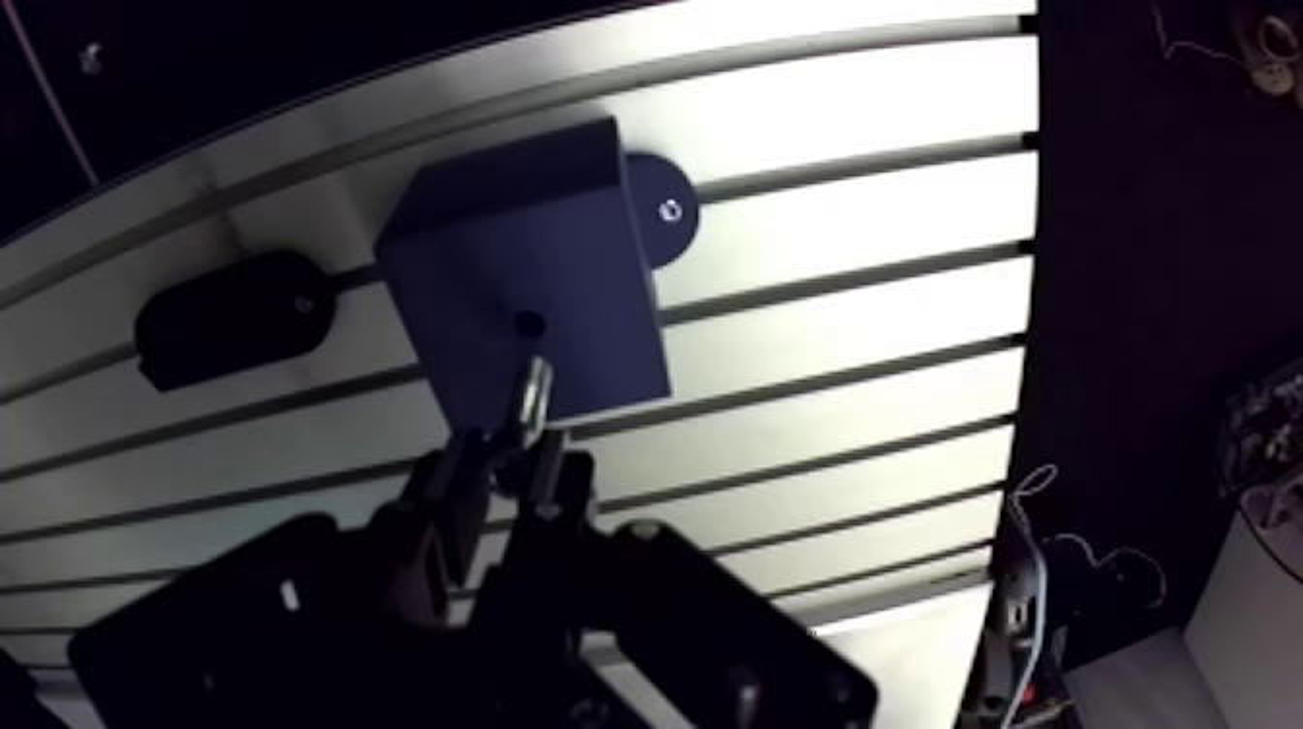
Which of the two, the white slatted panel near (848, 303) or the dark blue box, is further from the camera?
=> the white slatted panel
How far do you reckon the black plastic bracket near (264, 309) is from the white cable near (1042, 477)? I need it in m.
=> 1.931 m
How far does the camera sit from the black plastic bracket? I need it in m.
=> 0.271 m
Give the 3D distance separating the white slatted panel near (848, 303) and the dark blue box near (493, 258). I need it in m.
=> 0.162 m
